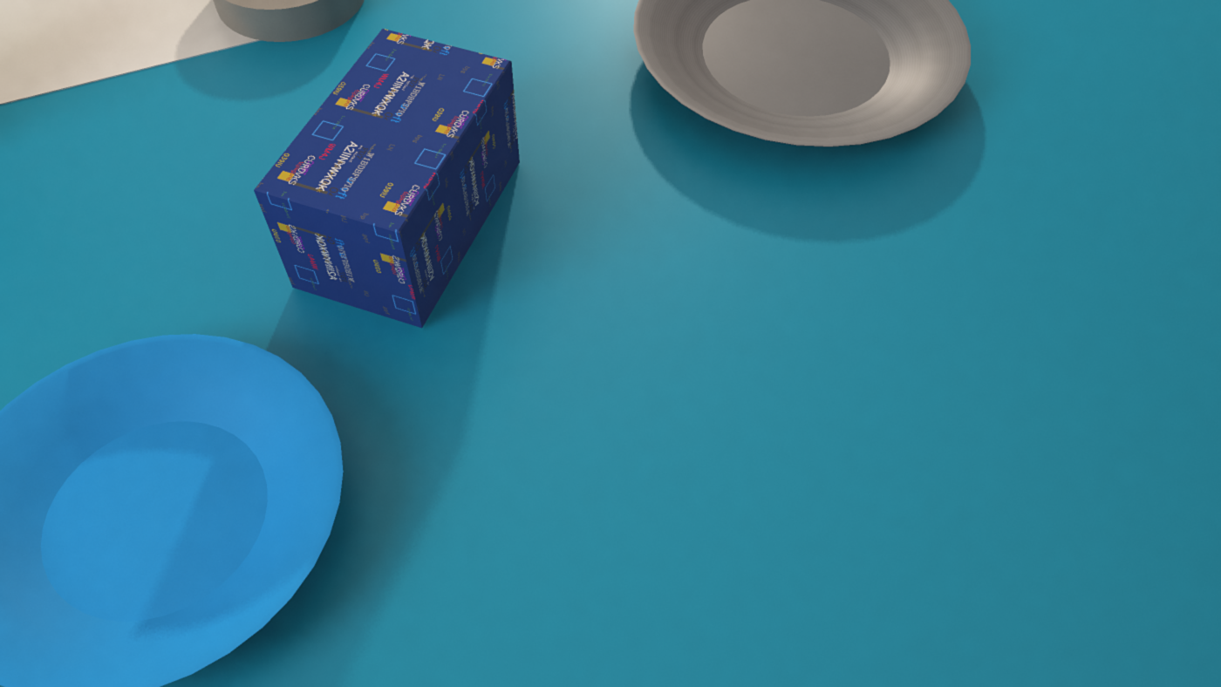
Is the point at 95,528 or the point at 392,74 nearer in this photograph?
the point at 95,528

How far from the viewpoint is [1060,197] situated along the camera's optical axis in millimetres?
553

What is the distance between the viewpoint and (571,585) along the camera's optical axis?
0.415 metres

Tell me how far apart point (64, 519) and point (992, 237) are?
0.482m

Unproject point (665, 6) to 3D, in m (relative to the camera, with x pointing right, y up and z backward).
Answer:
(0.035, 0.216, -0.622)

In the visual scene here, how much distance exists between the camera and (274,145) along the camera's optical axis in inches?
22.27

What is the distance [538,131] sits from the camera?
22.69 inches

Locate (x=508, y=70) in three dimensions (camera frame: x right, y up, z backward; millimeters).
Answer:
(-53, 141, -500)

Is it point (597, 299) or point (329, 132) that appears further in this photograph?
point (597, 299)

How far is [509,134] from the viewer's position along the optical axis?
0.530 metres

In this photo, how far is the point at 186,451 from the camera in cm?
44.4

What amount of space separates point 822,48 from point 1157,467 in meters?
0.321

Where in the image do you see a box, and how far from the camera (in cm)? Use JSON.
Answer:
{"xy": [394, 176], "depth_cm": 45.1}

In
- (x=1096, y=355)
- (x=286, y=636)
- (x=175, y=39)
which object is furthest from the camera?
(x=175, y=39)

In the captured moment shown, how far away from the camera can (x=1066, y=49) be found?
2.066 feet

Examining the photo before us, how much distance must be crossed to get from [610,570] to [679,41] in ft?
1.149

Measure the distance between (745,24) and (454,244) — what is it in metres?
0.265

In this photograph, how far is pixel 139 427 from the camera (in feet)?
1.478
